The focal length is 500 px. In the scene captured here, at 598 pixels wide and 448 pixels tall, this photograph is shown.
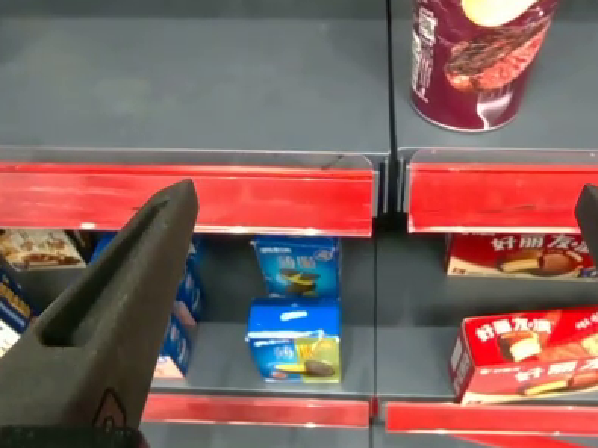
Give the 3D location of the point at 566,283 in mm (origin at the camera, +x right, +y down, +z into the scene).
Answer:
(362, 82, 630)

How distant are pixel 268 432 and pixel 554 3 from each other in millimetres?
613

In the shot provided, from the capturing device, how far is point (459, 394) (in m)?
0.555

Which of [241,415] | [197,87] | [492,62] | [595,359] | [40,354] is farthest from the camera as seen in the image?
[241,415]

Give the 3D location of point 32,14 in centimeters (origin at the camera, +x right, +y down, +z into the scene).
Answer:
(-20.7, -16.5, 40.3)

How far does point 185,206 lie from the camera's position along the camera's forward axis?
11.7 centimetres

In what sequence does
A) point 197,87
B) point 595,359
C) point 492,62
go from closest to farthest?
point 492,62
point 197,87
point 595,359

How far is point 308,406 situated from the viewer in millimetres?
597

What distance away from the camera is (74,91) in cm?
34.3

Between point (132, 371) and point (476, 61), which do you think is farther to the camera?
point (476, 61)

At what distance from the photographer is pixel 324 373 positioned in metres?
0.577

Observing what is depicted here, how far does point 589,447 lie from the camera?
72.3 cm

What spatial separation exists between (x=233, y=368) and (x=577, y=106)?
19.27 inches

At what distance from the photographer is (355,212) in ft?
0.903

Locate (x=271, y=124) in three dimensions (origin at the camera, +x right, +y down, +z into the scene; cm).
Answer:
(-1.7, -6.2, 31.1)

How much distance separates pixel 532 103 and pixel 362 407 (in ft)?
1.426

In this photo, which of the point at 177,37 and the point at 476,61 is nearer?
the point at 476,61

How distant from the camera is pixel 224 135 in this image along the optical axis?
1.015ft

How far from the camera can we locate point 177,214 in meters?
0.113

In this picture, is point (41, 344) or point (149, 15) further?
point (149, 15)

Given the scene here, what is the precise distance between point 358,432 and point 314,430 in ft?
0.200

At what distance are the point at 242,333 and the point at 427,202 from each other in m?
0.432

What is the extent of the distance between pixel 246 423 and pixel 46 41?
46.4cm
